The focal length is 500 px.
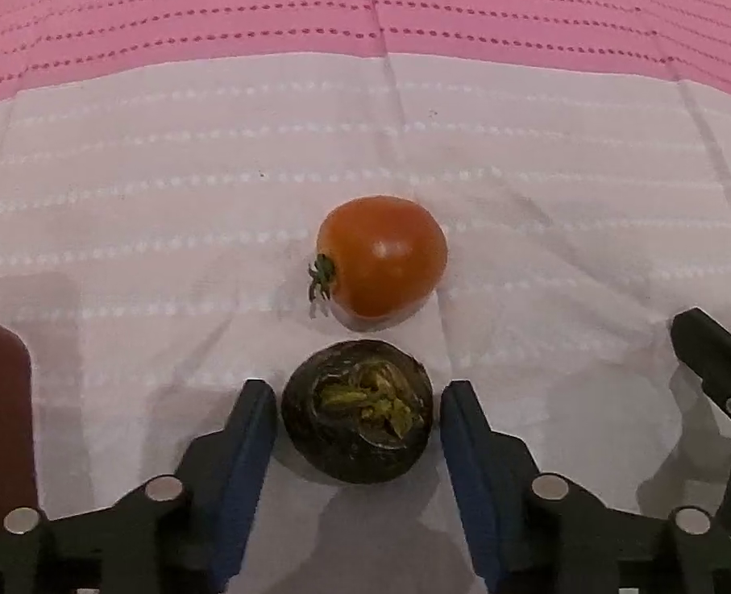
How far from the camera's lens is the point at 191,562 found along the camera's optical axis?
6.5cm

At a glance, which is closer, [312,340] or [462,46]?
[312,340]

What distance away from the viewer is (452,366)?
5.38 inches

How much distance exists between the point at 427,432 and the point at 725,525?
81mm

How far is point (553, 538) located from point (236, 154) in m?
0.142

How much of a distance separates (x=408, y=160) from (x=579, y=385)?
9.0 centimetres

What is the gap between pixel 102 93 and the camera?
0.530 ft

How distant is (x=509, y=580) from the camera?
6.5 cm

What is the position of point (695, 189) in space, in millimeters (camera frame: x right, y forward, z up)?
(136, 168, 42)

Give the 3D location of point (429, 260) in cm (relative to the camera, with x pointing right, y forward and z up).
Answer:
(1.6, 12.5, 0.9)

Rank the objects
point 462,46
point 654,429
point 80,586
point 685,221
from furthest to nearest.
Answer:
point 462,46, point 685,221, point 654,429, point 80,586

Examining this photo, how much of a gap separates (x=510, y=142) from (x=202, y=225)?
10.9 centimetres

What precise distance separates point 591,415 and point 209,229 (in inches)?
5.03

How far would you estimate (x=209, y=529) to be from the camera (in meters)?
0.072

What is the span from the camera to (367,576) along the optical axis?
0.115m

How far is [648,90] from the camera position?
18.6 cm

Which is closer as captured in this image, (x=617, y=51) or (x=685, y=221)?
(x=685, y=221)

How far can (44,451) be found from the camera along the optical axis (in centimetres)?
11.7

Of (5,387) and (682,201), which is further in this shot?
(682,201)

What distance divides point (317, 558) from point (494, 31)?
0.208m

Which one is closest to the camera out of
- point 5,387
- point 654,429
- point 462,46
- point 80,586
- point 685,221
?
point 80,586

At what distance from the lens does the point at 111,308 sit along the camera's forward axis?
134mm

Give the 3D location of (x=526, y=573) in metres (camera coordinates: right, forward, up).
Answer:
(0.024, 0.065, -0.042)
